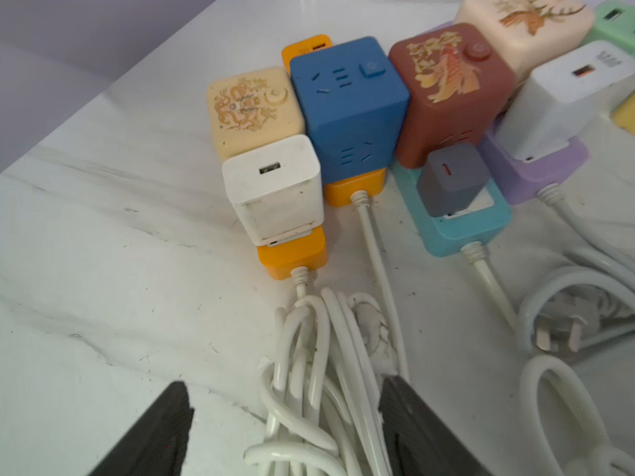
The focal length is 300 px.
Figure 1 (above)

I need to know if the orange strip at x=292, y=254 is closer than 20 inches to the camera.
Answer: Yep
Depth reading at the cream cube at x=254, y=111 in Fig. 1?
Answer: The camera is 6.9 inches from the cream cube at x=254, y=111 in Fig. 1.
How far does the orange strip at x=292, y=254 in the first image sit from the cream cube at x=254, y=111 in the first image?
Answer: 3.5 inches
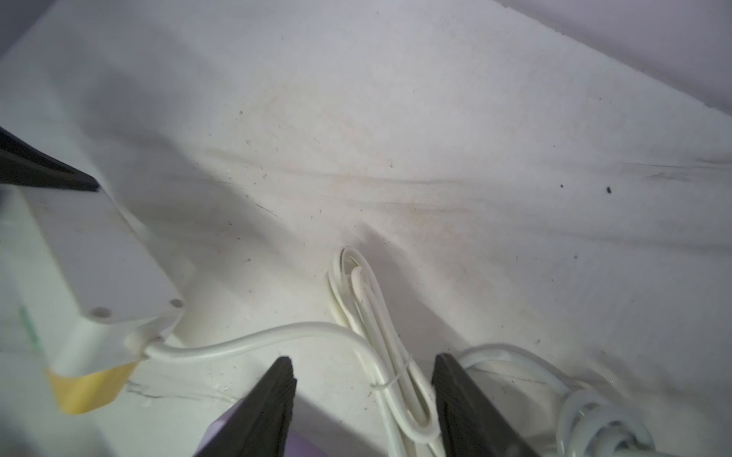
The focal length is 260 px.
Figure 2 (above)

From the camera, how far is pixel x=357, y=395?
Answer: The camera is 7.2 inches from pixel x=357, y=395.
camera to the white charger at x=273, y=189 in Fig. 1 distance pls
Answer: It's 6.2 inches away.
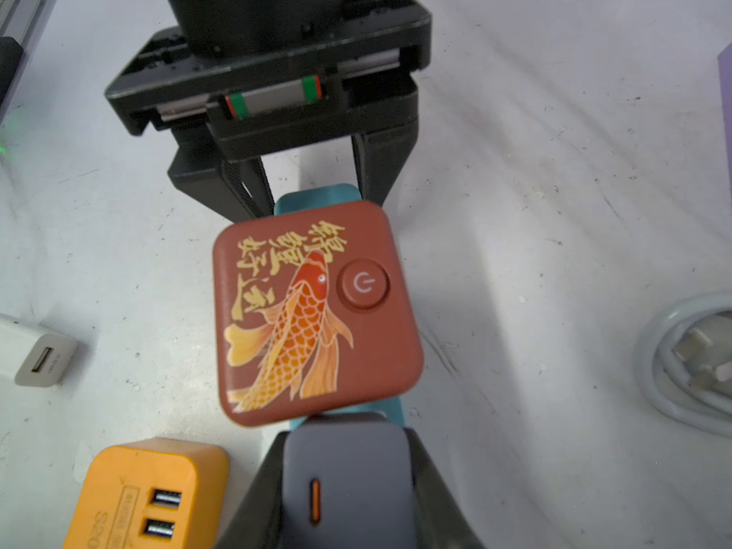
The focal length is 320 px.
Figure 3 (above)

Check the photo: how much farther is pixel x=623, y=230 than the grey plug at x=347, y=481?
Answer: Estimated 5.2 inches.
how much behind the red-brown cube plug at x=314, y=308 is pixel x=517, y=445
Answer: Roughly 2.9 inches.
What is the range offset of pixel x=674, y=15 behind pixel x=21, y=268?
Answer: I'd say 3.1 inches.
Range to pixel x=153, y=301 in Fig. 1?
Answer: Somewhere near 9.0 inches.
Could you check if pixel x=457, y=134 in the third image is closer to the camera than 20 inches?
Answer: Yep
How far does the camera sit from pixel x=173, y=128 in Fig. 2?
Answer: 9.7 inches.
